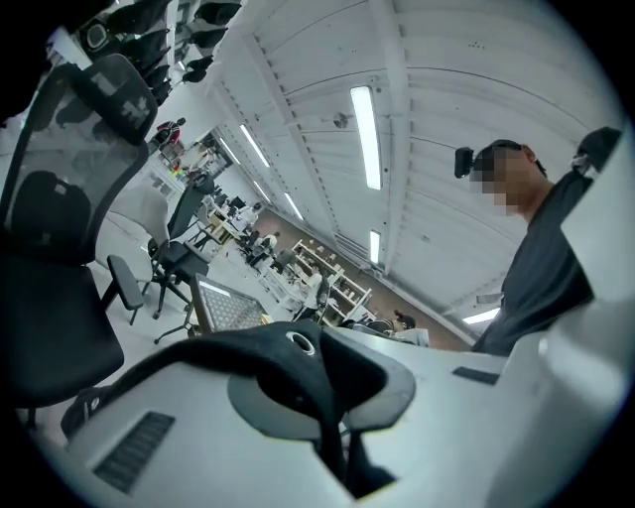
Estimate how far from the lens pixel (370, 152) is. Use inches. 56.8in
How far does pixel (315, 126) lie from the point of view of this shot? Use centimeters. 208.8cm
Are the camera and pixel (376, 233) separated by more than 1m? yes
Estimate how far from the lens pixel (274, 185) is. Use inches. 182.3in
